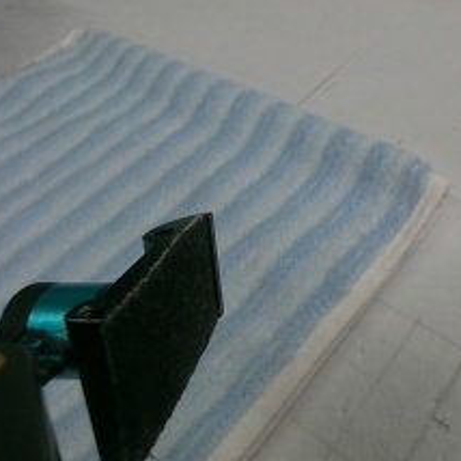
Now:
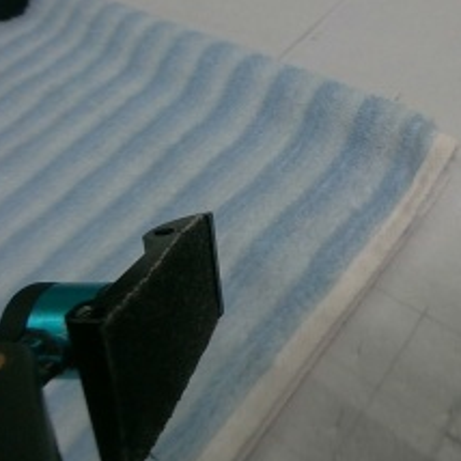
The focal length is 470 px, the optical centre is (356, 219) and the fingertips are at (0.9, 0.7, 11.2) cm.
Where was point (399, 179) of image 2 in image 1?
[401, 211]
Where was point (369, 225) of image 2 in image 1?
[375, 247]
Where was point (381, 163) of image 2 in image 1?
[386, 198]
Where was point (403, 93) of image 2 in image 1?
[404, 140]
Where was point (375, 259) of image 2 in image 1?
[380, 275]
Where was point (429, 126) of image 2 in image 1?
[426, 168]
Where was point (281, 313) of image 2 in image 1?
[300, 316]
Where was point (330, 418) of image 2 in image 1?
[338, 404]
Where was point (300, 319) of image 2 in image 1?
[317, 322]
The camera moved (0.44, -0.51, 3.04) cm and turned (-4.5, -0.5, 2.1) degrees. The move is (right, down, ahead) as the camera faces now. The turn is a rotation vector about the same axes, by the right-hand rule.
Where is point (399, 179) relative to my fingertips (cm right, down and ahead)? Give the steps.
In image 1: (401, 211)
Lens distortion: small
Corrected for the turn = (401, 211) rotated by (4.5, 0.5, -2.1) degrees = (404, 172)
Shift in y = 172 - 179 = -7 px, too small to triangulate
Depth ≈ 15.8 cm
Right of the camera = (x - centre x) · depth / focal length = (399 - 356) · 15.8 / 470 = 1.4 cm
Down from the camera = (y - centre y) · depth / focal length = (179 - 219) · 15.8 / 470 = -1.3 cm
From the fingertips = (right, down, depth) - fingertips = (1.4, -1.3, 15.8) - (0.9, 0.7, 11.2) = (0.5, -2.0, 4.6) cm
Between the fingers? no
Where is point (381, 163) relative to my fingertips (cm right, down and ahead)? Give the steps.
In image 1: (386, 198)
Lens distortion: small
Corrected for the turn = (386, 198) rotated by (4.5, 0.5, -2.1) degrees = (389, 160)
Shift in x = 389 - 381 = 8 px, too small to triangulate
Depth ≈ 16.3 cm
Right of the camera = (x - centre x) · depth / focal length = (381 - 356) · 16.3 / 470 = 0.9 cm
Down from the camera = (y - centre y) · depth / focal length = (163 - 219) · 16.3 / 470 = -1.9 cm
From the fingertips = (right, down, depth) - fingertips = (0.9, -1.9, 16.3) - (0.9, 0.7, 11.2) = (0.0, -2.6, 5.1) cm
Between the fingers? no
